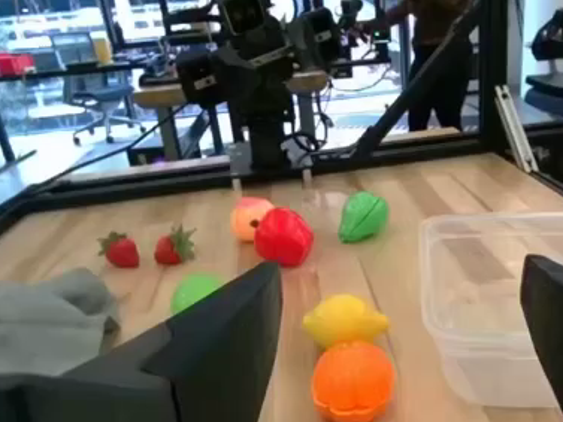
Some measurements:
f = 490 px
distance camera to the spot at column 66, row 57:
4.37 metres.
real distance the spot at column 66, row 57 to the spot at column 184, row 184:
4.16 metres.
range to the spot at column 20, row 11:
4.26 metres.
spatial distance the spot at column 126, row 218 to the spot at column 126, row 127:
4.41 metres.
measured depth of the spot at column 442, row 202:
0.59 metres.
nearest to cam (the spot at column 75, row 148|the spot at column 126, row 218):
The spot at column 126, row 218.
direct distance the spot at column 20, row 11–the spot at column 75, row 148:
1.19 metres.
